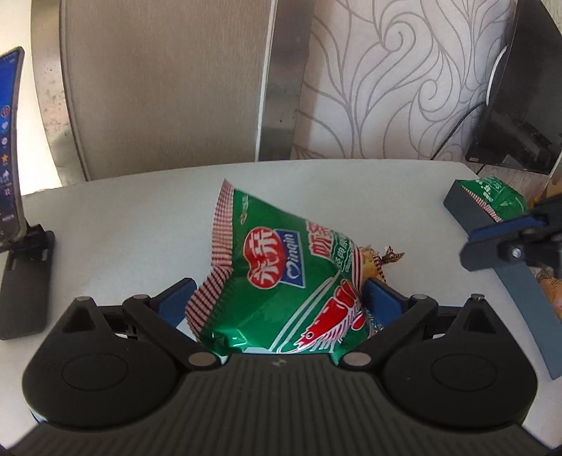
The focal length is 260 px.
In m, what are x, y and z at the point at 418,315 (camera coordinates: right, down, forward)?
(0.049, 0.033, 0.079)

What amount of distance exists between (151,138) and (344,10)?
1.179 feet

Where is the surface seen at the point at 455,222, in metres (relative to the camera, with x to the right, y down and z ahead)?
(0.232, 0.003, 0.293)

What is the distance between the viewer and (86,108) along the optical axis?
26.7 centimetres

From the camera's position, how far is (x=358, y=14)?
0.315 metres

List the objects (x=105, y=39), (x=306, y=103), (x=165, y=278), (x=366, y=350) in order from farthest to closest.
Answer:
(x=306, y=103) > (x=105, y=39) > (x=165, y=278) > (x=366, y=350)

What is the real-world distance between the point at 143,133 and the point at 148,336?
1.121 ft

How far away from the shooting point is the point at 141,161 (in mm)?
351

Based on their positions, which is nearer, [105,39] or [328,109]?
[105,39]

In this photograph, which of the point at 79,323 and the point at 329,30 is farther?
the point at 329,30

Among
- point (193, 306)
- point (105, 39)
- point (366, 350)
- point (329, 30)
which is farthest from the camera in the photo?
point (329, 30)

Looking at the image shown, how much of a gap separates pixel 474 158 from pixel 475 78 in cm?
20.7

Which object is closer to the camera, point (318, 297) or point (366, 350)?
point (366, 350)

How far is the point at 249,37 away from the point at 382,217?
277mm

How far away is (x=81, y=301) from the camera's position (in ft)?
0.251

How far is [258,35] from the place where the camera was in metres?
0.277

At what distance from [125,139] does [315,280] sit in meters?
0.346

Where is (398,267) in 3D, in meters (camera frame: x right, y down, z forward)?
(0.110, 0.044, 0.226)

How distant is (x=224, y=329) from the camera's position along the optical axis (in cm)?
9.9

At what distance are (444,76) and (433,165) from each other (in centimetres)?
22.6

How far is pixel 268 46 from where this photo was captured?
0.941ft

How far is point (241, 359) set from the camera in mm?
57

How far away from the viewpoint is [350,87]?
16.18 inches
